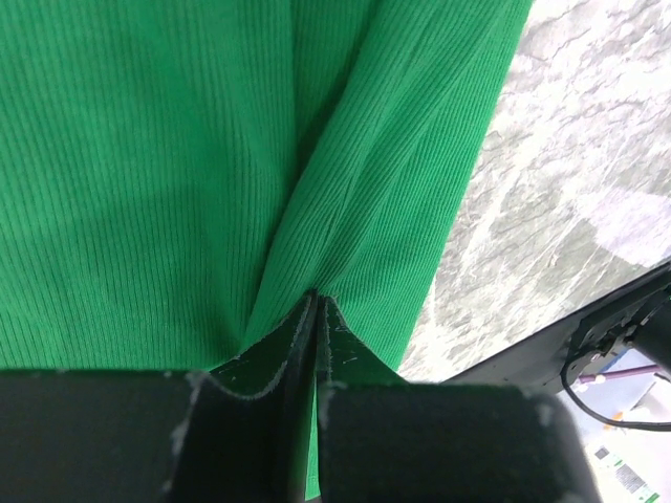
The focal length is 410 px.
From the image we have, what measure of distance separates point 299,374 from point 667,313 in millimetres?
393

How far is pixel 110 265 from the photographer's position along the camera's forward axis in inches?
4.53

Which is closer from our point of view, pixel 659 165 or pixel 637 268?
pixel 659 165

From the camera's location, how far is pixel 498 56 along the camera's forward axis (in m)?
0.13

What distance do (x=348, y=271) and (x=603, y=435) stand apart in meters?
0.80

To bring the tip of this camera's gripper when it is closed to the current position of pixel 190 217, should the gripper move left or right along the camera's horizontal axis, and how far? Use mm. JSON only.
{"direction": "left", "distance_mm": 36}

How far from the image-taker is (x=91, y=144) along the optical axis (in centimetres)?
9.7

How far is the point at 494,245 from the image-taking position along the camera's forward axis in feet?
0.66

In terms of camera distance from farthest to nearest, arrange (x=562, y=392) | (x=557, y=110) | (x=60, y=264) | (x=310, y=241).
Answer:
1. (x=562, y=392)
2. (x=557, y=110)
3. (x=310, y=241)
4. (x=60, y=264)

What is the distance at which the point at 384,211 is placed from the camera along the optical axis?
5.83 inches

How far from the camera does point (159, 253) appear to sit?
0.12m

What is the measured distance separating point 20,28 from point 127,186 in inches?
1.51

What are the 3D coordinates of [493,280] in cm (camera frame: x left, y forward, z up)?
(-8.5, 21.8, -1.4)

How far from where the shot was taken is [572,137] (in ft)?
0.59

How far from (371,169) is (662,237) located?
0.30 metres

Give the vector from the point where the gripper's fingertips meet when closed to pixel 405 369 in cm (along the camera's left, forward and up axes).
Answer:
(-4.5, 7.6, -4.6)

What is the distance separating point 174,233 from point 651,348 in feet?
1.32

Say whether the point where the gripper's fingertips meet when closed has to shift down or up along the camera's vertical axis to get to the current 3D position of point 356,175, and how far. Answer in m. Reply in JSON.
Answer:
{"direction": "up", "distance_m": 0.043}

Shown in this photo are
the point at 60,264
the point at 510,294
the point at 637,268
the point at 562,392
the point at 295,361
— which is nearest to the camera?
the point at 295,361

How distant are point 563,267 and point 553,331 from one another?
0.242 ft

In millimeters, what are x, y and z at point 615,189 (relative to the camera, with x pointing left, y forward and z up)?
(-159, 229, 37)

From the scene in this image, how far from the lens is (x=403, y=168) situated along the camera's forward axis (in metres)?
0.14

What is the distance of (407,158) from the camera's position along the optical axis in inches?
5.51

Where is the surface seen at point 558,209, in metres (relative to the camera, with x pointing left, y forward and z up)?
(-0.115, 0.209, 0.023)

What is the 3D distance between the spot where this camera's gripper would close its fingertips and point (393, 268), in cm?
3.5

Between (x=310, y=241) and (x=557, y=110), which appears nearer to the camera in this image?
(x=310, y=241)

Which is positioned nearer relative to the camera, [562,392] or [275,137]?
[275,137]
